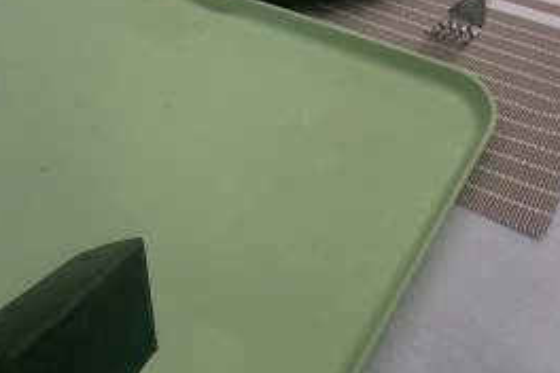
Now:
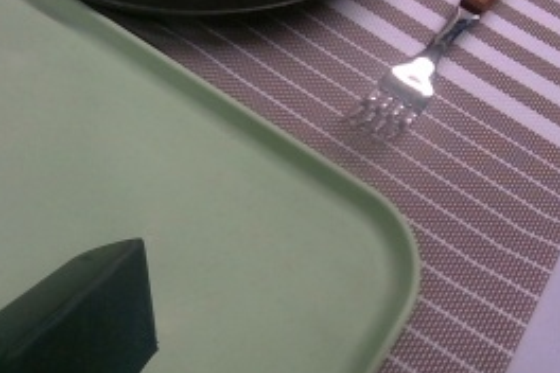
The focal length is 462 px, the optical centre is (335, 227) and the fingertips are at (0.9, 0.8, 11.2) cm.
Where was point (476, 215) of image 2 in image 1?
[531, 84]
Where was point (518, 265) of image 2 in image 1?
out of view
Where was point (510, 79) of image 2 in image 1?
[543, 2]
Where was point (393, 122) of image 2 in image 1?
[462, 35]
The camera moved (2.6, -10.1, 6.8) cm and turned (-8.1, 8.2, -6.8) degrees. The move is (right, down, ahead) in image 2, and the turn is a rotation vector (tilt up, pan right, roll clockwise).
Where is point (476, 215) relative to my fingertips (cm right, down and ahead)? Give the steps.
In image 1: (531, 84)
Lens distortion: small
Without the rotation = (531, 84) rotated by (8.1, -8.2, 6.8) degrees = (484, 39)
Shift in y = 39 − 215 = -176 px
Pixels from centre = 39 − 227 = -188 px
Depth = (focal length × move down − pixels from centre × move ahead) / shift = (462 × (-10.1) − (-188) × 6.8) / (-176) = (-4666.2 − (-1278.4)) / (-176) = -3387.8 / (-176) = 19.2 cm
Right of the camera = (x − centre x) × depth / focal length = (476 − 335) × 19.2 / 462 = 5.9 cm
Down from the camera = (y − centre y) × depth / focal length = (215 − 227) × 19.2 / 462 = -0.5 cm
Offset = (right, down, depth) − fingertips = (5.9, -0.5, 19.2) − (0.9, 0.8, 11.2) = (5.0, -1.3, 8.0) cm
Between the fingers? no
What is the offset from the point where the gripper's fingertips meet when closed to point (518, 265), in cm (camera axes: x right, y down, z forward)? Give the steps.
In image 1: out of view, so can't triangulate
Depth by eye ≈ 18.5 cm
Right of the camera = (x − centre x) × depth / focal length = (518 − 335) × 18.5 / 462 = 7.3 cm
Down from the camera = (y − centre y) × depth / focal length = (265 − 227) × 18.5 / 462 = 1.5 cm
Offset = (right, down, depth) − fingertips = (7.3, 1.5, 18.5) − (0.9, 0.8, 11.2) = (6.4, 0.7, 7.3) cm
Between the fingers? no
